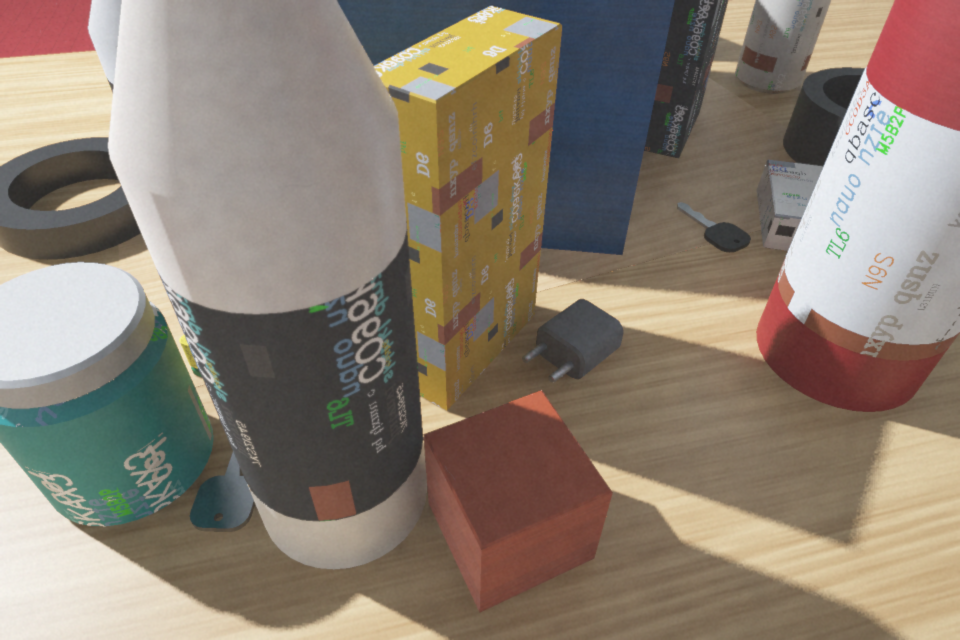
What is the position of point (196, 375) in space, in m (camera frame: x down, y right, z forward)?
(0.030, -0.153, 0.359)

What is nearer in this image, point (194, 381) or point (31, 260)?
point (194, 381)

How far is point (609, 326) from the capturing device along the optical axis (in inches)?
14.17

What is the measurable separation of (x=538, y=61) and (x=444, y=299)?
10.7 cm

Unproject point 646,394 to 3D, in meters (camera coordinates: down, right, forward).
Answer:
(0.040, 0.089, 0.356)

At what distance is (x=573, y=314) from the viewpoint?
36.6 centimetres

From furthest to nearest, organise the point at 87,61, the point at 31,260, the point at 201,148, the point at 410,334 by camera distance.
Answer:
the point at 87,61, the point at 31,260, the point at 410,334, the point at 201,148

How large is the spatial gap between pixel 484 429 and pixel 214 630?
134 millimetres

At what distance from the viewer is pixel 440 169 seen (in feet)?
0.810

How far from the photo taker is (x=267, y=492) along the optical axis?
0.250 m

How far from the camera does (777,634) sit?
267 millimetres

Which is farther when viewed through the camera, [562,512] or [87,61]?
[87,61]

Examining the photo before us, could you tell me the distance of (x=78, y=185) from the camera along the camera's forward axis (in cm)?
49.3

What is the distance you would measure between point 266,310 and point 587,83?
0.827 feet

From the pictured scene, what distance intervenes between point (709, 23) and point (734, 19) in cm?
34.7

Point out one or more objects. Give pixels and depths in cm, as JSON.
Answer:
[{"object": "key", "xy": [718, 232], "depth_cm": 45.5}]

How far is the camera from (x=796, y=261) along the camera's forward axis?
0.337 m

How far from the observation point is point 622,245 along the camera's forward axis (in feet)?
1.428
